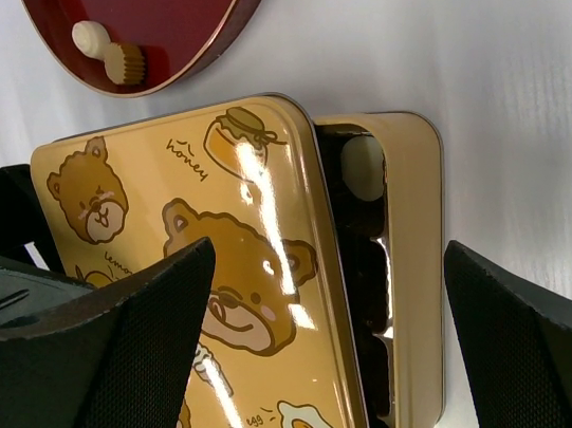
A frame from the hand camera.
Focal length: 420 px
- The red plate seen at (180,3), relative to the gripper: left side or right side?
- left
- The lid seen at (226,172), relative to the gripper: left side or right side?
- left
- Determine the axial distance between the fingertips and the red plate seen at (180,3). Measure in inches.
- approx. 7.5in
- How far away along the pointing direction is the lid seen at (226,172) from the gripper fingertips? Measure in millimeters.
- approx. 30mm
